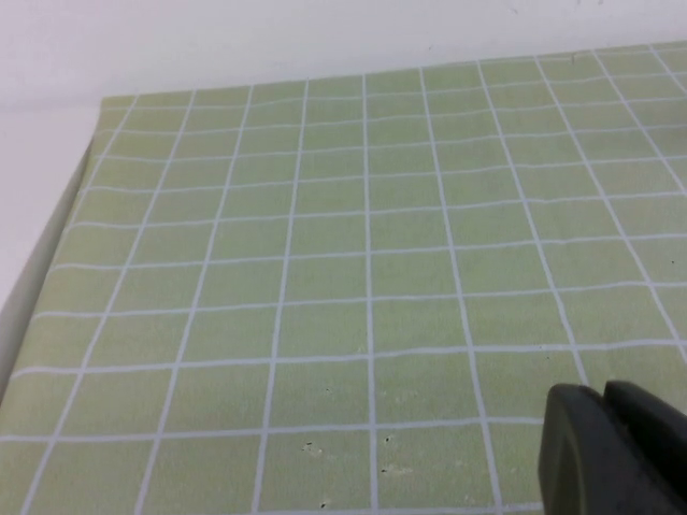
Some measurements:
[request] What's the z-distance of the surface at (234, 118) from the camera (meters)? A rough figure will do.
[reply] roughly 0.53m
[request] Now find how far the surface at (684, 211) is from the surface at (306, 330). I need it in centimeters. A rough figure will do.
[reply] roughly 23cm
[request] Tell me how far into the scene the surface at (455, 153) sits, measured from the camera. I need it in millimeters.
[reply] roughly 459mm
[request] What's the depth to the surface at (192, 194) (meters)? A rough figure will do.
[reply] roughly 0.46m
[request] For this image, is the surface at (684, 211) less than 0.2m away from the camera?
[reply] nope
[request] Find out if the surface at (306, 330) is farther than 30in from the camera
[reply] nope
